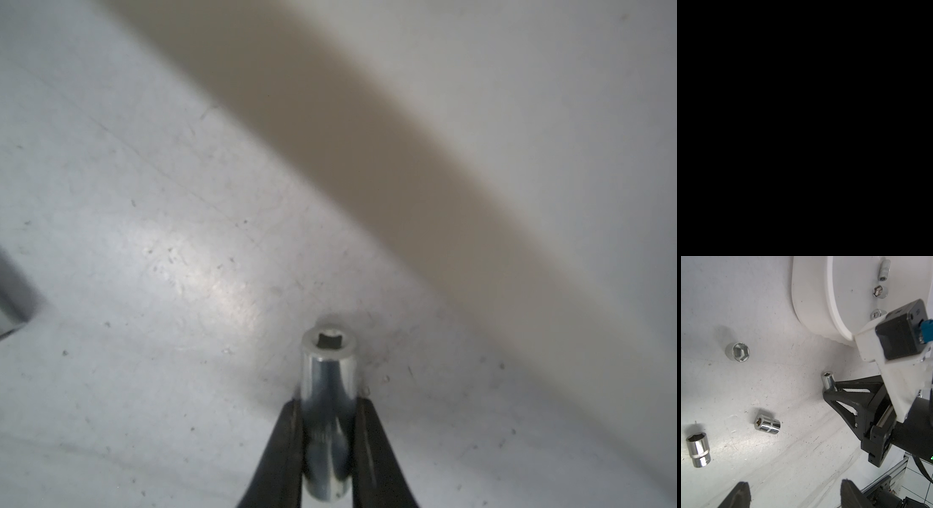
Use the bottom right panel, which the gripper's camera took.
**Question:** What's the left-right, up-down, front-back correction to get the jaws on the hex socket at <738, 352> in centimetres?
**Answer:** 4.3cm to the left, 5.9cm up, 7.4cm forward.

**Question:** Sideways, where's the short socket at <767, 424> compared to the fingertips in centimetres?
**Answer:** 2.3cm to the left.

**Question:** pointing line of jaws within 4.2cm of the storage box at <814, 305>
Reply YES or NO.
**Answer:** NO.

**Question:** Along the approach axis only, how far from the fingertips to the storage box at <814, 305> in centimetres?
**Answer:** 10.1cm.

**Question:** Tell me whether the jaws would still fall short of the short socket at <767, 424> once pushed 10cm along their axis. Reply YES or NO.
**Answer:** NO.

